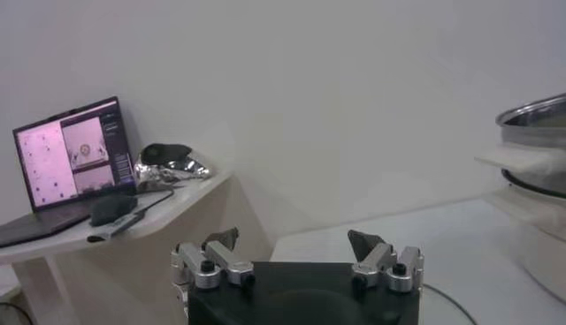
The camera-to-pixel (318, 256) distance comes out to 0.619 m.
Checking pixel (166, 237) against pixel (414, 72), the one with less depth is pixel (414, 72).
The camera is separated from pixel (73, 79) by 0.777 m.
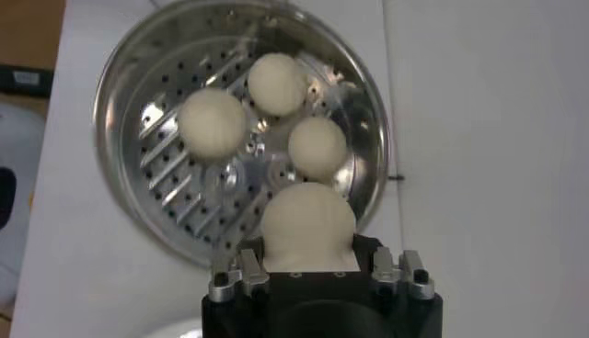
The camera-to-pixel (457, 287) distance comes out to 0.477 m.
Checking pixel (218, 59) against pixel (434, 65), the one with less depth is pixel (218, 59).
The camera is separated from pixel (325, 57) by 0.382 m.
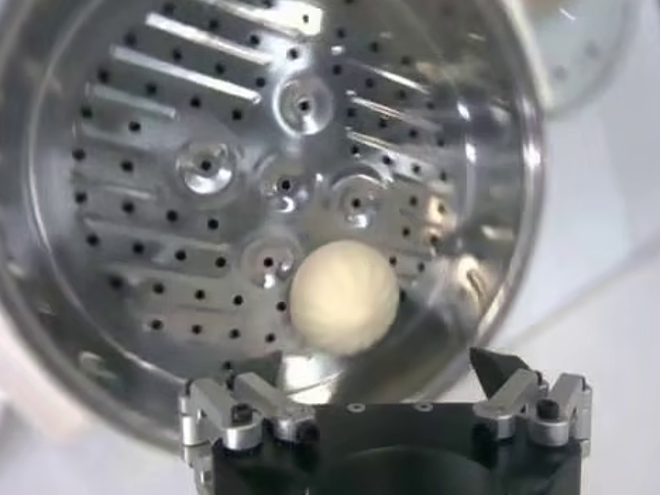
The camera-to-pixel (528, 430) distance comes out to 0.151 m.
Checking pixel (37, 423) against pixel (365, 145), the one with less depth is pixel (37, 423).
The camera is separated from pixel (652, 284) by 0.576 m.
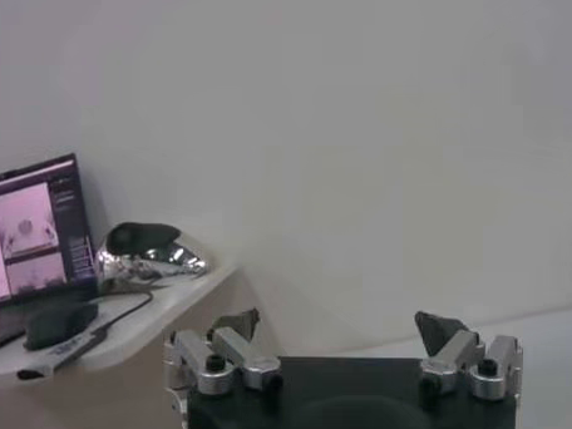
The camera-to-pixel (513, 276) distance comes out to 0.646 m.
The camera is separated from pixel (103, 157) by 0.787 m.
